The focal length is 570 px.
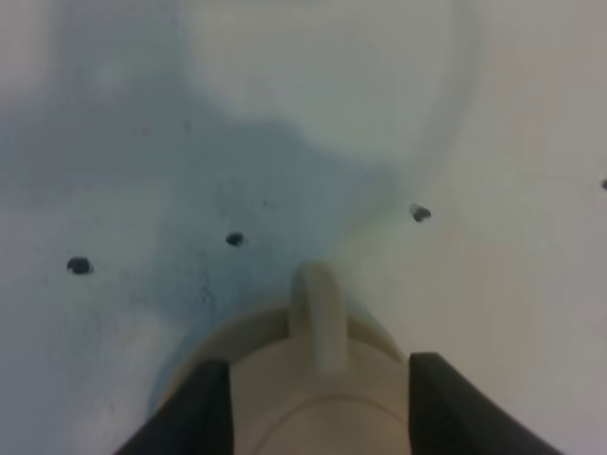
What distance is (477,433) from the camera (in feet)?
0.290

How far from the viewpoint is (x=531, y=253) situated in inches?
9.92

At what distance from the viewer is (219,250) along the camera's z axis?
0.221 m

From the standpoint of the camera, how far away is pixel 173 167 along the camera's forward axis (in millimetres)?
219

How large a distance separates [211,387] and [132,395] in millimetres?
120

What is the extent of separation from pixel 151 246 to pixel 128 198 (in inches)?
0.78

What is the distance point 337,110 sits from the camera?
0.236 metres

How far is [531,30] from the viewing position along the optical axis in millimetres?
261

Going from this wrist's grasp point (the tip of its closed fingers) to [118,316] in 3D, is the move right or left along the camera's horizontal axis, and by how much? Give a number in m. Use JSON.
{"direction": "left", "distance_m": 0.073}

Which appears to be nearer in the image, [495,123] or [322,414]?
[322,414]

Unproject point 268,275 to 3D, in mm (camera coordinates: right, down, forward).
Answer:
(-16, 17, 225)

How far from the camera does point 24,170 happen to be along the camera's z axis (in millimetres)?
207

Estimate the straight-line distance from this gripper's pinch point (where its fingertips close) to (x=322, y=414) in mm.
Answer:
48

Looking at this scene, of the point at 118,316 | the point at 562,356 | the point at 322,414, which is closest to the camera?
the point at 322,414

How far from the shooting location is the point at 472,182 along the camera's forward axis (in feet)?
0.814

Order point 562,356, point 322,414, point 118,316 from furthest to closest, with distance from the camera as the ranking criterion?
point 562,356 > point 118,316 > point 322,414

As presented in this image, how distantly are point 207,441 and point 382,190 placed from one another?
0.157 m

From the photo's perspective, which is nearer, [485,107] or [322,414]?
[322,414]

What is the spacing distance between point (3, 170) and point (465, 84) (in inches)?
7.34

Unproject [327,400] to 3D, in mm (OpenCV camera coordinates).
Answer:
(6, 49, 168)

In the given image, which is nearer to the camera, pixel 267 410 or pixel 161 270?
pixel 267 410

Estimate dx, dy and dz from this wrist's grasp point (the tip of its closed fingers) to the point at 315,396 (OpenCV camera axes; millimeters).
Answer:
(-1, 18, 45)

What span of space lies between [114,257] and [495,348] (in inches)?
6.24

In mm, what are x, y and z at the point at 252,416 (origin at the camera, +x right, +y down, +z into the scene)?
(-16, 55, 170)

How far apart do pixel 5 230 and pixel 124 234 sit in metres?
0.040

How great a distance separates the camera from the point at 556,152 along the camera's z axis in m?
0.259

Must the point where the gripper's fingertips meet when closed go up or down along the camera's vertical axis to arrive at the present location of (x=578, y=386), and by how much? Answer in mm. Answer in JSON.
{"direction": "down", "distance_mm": 37}
